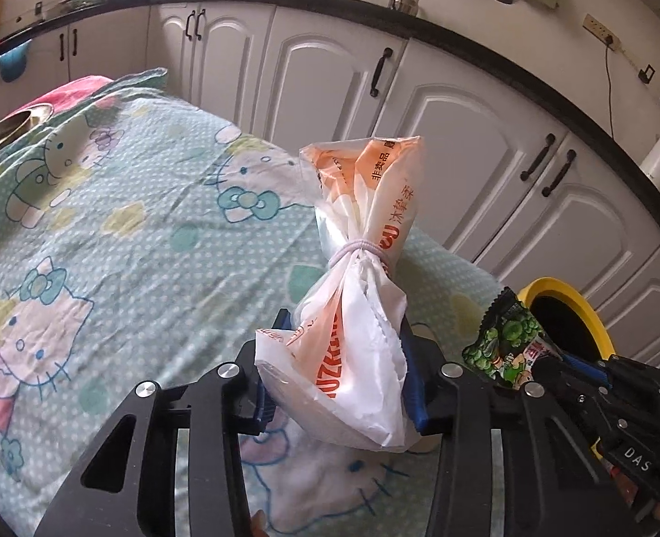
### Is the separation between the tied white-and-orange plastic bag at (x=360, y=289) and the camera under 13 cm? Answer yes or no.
Yes.

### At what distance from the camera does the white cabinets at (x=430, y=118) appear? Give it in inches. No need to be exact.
21

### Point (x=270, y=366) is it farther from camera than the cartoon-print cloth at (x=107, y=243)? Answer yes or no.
No.

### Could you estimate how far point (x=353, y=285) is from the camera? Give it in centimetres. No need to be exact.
10

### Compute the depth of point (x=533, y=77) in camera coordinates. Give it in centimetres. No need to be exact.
34

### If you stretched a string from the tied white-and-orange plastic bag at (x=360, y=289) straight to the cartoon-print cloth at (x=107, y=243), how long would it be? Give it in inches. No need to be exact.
6

